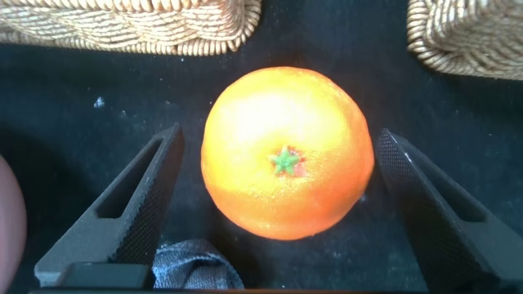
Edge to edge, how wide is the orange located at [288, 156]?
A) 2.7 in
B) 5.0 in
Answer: A) 2.7 in
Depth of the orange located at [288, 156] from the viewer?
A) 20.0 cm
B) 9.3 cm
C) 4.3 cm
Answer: B) 9.3 cm
